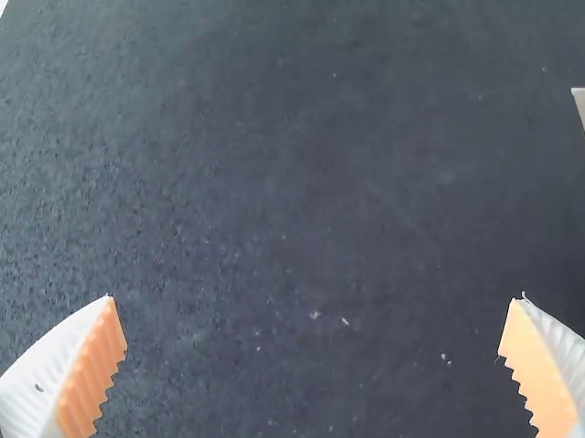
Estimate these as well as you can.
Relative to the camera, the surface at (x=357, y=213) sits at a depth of 0.297 meters.
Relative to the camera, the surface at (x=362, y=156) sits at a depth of 0.311 meters.
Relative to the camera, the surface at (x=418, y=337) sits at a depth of 0.267 meters.
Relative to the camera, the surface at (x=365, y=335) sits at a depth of 0.269 meters.
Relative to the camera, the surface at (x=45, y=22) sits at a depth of 0.385 meters.
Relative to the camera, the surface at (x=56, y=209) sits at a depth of 0.307 meters.
